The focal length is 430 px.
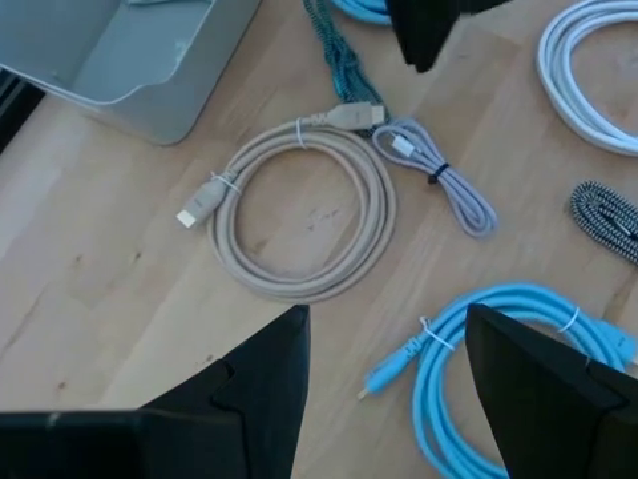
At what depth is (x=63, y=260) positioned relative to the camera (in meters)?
0.363

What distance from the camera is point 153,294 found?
0.343 m

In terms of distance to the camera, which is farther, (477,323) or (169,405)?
(477,323)

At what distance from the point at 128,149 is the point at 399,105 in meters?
0.231

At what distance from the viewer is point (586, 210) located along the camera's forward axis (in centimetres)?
28.9

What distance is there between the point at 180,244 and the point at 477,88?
0.266m

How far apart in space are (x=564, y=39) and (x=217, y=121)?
0.284 metres

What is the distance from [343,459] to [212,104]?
0.297 metres

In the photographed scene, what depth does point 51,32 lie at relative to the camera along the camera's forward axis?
0.364 metres

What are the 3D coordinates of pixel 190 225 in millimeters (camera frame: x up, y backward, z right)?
(10, -327, -94)

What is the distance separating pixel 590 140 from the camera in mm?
301

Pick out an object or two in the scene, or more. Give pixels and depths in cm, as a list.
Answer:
- beige coil (310, 220): 33.3 cm
- blue coil (433, 397): 27.5 cm

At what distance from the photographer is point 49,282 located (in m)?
0.361

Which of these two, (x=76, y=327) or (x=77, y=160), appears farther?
(x=77, y=160)

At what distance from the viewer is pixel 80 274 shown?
1.174ft

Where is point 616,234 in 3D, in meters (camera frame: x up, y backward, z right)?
(0.003, -0.281, 0.204)

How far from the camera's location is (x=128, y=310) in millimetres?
343

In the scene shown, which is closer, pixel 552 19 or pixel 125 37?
pixel 552 19
